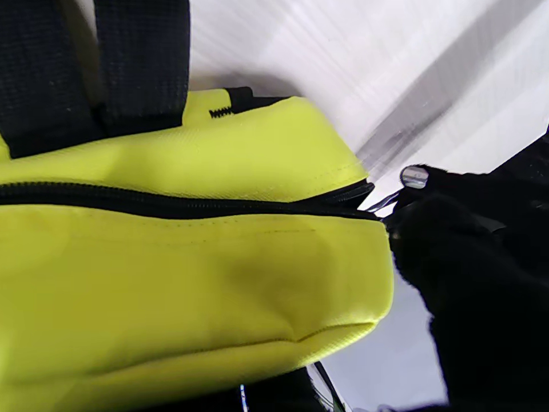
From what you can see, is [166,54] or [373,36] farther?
[373,36]

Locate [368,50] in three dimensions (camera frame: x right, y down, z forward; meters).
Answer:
(0.047, -0.079, 0.167)

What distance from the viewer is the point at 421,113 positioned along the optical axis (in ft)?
0.87

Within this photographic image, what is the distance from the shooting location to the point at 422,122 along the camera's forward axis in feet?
0.93

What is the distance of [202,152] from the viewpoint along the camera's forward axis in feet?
0.36

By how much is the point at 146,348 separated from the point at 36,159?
0.06m

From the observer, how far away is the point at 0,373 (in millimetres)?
51

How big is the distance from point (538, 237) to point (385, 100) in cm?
11.6

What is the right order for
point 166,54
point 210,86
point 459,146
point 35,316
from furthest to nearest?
1. point 459,146
2. point 210,86
3. point 166,54
4. point 35,316

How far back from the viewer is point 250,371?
0.230ft

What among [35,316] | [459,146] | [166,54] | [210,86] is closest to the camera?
[35,316]

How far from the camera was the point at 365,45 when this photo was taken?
0.16 m

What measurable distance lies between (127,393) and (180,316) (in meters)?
0.02

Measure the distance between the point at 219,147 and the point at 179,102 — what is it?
0.072 feet

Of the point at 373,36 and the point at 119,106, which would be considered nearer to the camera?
the point at 119,106

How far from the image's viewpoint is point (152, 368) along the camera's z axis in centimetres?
6.2

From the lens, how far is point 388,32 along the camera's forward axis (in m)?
0.16

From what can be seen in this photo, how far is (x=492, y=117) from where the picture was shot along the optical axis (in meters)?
0.38

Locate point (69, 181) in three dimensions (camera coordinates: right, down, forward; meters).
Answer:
(-0.048, -0.006, 0.067)

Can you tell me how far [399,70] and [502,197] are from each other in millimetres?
96

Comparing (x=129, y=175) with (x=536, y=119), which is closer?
(x=129, y=175)

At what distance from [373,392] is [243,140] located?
3.169ft

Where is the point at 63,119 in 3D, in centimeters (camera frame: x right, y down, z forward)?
(-6.2, -2.5, 8.3)
